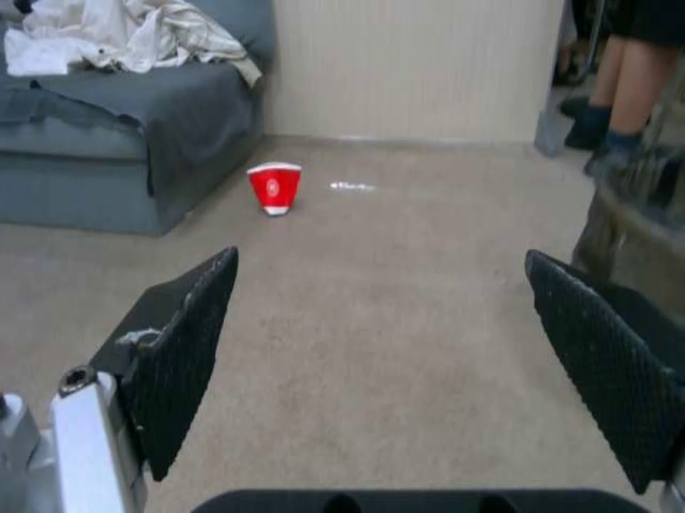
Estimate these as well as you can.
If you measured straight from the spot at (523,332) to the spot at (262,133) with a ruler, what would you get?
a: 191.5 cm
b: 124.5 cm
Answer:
b: 124.5 cm
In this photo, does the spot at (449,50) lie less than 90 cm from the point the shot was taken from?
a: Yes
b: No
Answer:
b: No
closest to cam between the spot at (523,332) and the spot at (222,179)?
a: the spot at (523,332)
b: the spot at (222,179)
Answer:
a: the spot at (523,332)
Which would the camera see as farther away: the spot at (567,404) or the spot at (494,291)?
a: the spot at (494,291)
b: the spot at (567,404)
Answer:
a: the spot at (494,291)
